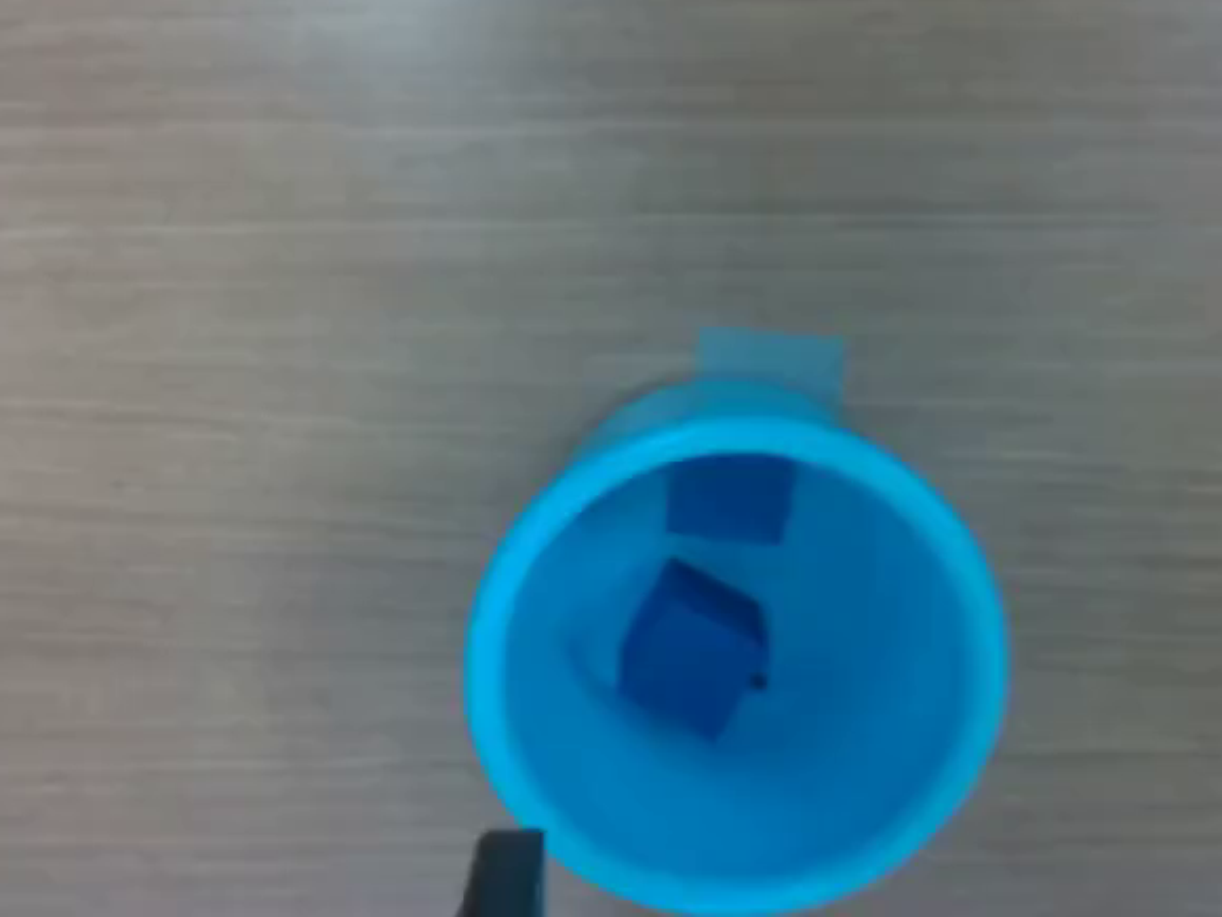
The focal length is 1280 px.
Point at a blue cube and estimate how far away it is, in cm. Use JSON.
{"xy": [694, 652], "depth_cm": 28.4}
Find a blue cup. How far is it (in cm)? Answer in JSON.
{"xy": [852, 757], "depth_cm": 27.4}
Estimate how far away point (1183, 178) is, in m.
0.28
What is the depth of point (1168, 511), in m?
0.30
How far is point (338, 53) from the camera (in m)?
0.28
